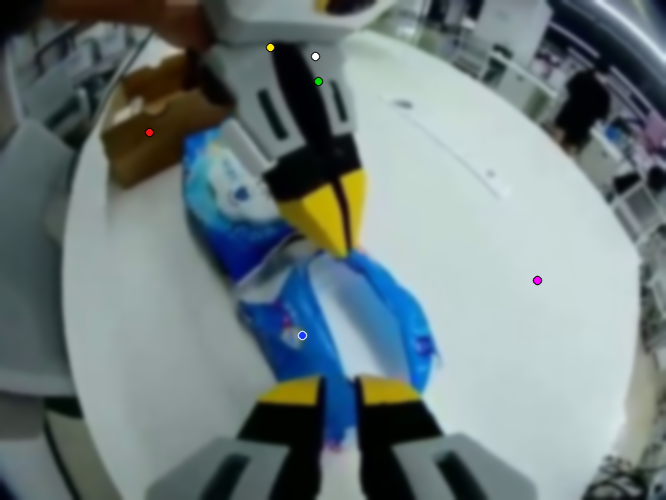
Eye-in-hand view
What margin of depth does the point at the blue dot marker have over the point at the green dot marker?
2.7 cm

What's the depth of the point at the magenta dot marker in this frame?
25.0 cm

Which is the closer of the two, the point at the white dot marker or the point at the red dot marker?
the point at the white dot marker

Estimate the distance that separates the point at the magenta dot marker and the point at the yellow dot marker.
35.1 cm

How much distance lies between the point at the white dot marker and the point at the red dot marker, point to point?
23.1 cm

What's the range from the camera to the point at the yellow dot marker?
9.1 cm

